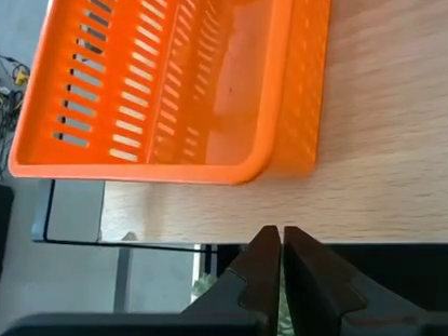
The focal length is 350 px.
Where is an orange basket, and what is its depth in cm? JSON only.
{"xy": [175, 91], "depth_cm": 17.7}
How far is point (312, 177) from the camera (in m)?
0.133
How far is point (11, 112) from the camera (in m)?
2.322
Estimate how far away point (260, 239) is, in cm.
9.3
